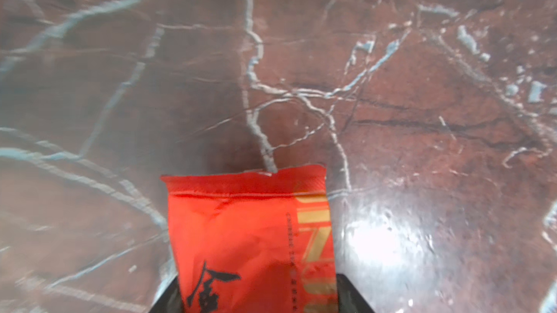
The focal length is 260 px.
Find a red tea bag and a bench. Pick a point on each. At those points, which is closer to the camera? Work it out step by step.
Red tea bag: at (254, 259), depth ≈ 8.2 cm
Bench: at (409, 110), depth ≈ 10.2 cm
Depths: 8.2 < 10.2
Closer to the camera: red tea bag
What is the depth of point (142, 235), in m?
0.121
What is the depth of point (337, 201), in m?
0.109
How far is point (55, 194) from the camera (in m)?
0.123
